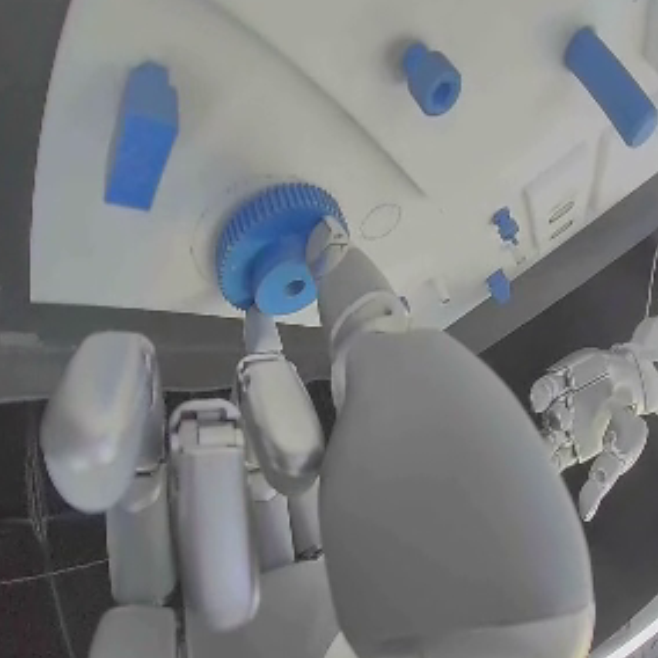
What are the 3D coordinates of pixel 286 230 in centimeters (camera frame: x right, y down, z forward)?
(-1.6, -3.0, 11.8)

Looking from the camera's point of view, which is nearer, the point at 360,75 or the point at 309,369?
the point at 360,75

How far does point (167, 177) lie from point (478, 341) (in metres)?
0.565

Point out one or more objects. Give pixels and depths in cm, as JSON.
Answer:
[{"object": "gear", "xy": [272, 246], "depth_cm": 11.9}]

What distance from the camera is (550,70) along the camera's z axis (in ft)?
0.289

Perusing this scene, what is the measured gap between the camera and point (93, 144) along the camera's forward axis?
7.2cm

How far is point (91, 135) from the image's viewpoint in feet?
0.228

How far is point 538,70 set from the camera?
8.8 cm

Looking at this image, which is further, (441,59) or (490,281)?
(490,281)

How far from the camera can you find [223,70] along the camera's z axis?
7.4 cm

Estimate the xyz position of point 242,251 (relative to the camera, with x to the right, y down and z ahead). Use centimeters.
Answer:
(-3.3, -2.4, 11.6)

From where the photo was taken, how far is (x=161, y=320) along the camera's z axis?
0.159m

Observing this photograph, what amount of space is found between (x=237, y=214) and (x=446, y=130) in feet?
0.272

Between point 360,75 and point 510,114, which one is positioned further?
point 510,114

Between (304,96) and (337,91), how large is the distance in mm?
14

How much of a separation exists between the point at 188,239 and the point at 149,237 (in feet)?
0.052

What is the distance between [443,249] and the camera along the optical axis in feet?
0.686

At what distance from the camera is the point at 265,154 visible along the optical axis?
0.103 metres
